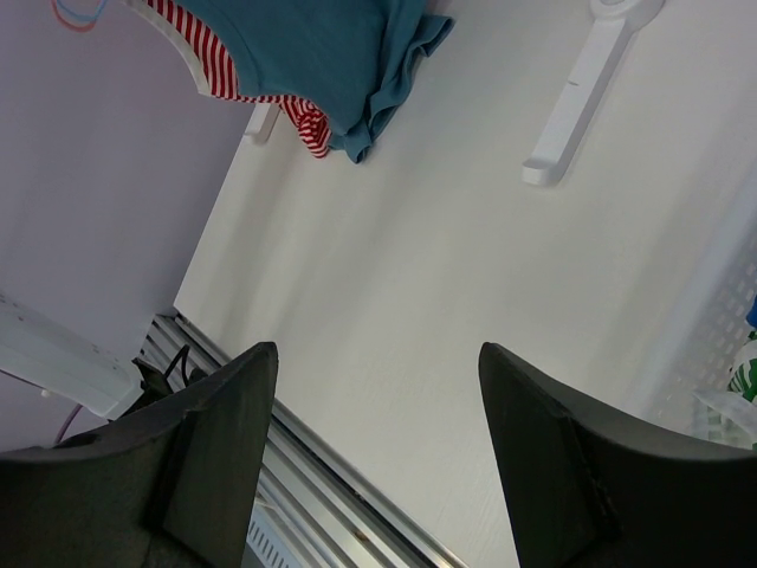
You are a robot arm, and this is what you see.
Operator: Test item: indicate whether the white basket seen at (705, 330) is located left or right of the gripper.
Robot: Looks like right.
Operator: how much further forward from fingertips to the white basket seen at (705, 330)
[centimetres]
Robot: 10.3 cm from the fingertips.
